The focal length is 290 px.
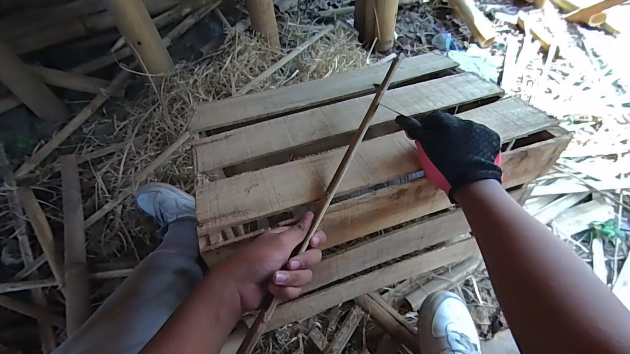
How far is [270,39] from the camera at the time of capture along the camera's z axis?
44.79 inches

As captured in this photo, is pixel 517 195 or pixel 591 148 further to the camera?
pixel 591 148

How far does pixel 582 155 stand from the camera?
39.03 inches

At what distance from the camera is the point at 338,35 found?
122.3 centimetres

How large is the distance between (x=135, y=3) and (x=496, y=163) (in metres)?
1.10

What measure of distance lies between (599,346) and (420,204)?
0.30m

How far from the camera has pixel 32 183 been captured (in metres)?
0.95

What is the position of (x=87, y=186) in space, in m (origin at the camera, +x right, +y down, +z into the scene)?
(-0.726, 0.031, 0.923)

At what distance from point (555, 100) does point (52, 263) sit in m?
1.73

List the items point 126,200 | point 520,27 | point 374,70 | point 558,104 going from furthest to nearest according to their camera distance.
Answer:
point 520,27 > point 558,104 > point 126,200 > point 374,70

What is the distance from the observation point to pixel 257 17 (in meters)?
1.08

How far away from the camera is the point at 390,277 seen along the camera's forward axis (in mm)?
627

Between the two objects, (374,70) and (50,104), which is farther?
(50,104)

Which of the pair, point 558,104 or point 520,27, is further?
point 520,27

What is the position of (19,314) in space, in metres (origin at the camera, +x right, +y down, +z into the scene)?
(-0.700, 0.324, 0.686)

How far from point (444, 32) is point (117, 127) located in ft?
4.84

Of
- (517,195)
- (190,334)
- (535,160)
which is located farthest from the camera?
(517,195)

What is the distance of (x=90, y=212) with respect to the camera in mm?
848

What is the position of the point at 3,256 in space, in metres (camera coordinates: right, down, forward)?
(-0.843, 0.214, 0.785)

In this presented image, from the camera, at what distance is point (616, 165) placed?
92.6 centimetres

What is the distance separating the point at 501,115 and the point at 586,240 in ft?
1.85

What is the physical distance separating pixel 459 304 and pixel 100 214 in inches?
37.12

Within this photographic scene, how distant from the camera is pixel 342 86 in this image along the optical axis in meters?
0.61
